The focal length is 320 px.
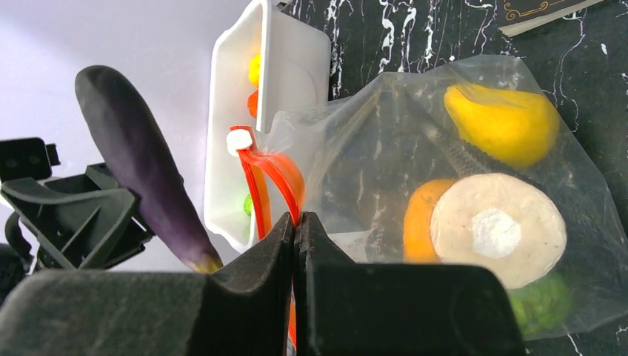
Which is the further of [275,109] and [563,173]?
[275,109]

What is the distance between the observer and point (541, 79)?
292 millimetres

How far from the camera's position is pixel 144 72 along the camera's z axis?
687 mm

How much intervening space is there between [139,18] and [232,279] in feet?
2.586

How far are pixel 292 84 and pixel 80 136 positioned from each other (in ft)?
1.490

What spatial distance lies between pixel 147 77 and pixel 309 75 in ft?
1.264

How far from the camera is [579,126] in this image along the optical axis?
26.7 centimetres

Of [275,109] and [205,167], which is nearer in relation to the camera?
[275,109]

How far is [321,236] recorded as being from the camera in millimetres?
112

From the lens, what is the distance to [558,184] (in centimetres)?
27.4

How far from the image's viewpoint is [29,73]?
0.591m

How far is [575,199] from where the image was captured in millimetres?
268

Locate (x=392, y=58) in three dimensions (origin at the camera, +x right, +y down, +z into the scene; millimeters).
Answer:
(111, -174, 454)

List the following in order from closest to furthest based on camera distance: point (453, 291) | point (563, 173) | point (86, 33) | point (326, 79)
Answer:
point (453, 291) < point (563, 173) < point (326, 79) < point (86, 33)

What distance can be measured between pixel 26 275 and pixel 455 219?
15.01 inches

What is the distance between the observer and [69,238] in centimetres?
25.8

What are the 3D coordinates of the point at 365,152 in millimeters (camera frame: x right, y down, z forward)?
(59, -33, 369)
